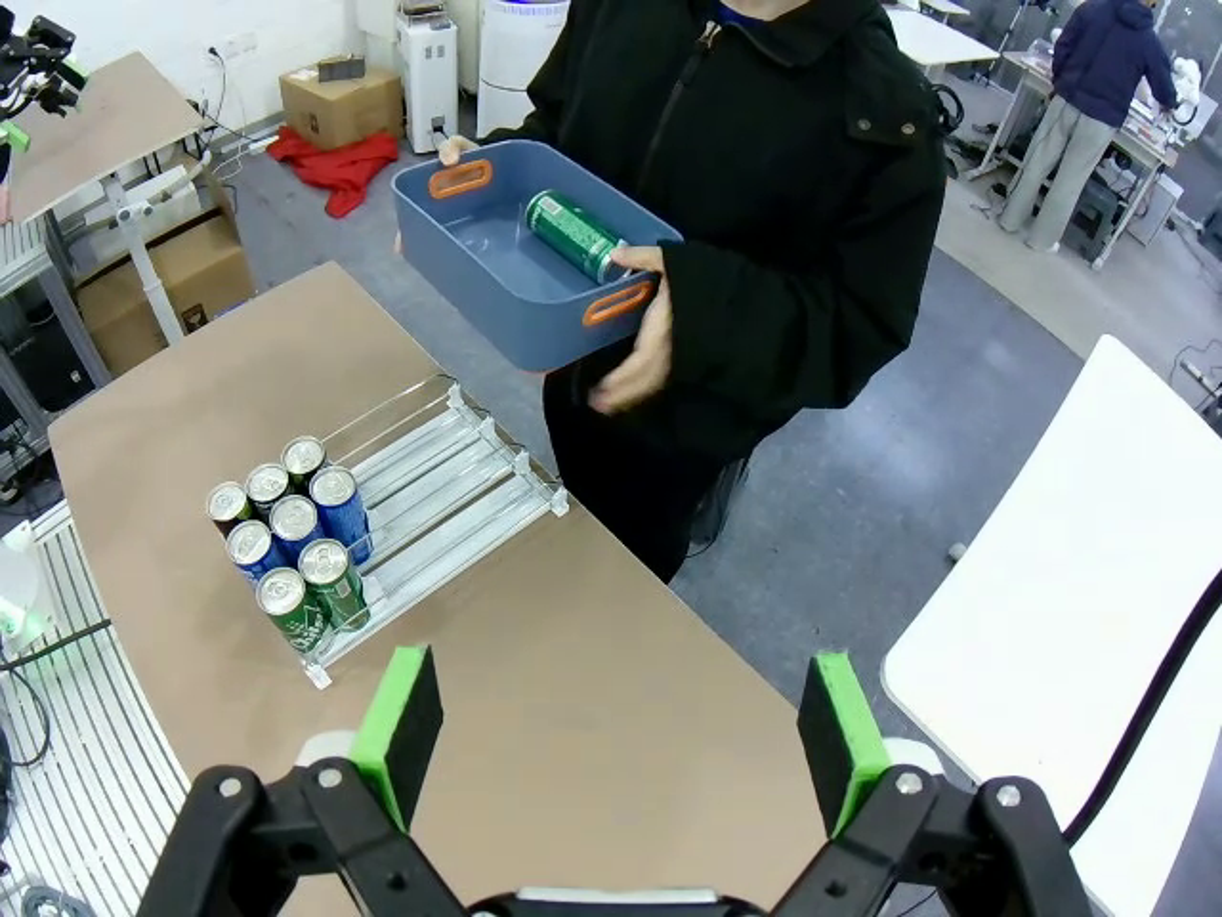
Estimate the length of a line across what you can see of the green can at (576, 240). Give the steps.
True size ~ 5.3 cm
Endpoints: (563, 257), (594, 218)
Size in pixels = sqrt((594 - 563)**2 + (257 - 218)**2) = 50 px
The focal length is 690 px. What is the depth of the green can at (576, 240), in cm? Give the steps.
Distance from the camera = focal length * true size / size in pixels = 690 * 5.3 / 50 = 73.1 cm
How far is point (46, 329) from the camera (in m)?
1.79
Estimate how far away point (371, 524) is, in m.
0.82
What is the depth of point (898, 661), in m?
0.80
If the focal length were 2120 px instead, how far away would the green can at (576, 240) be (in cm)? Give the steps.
Distance from the camera = focal length * true size / size in pixels = 2120 * 5.3 / 50 = 224.7 cm
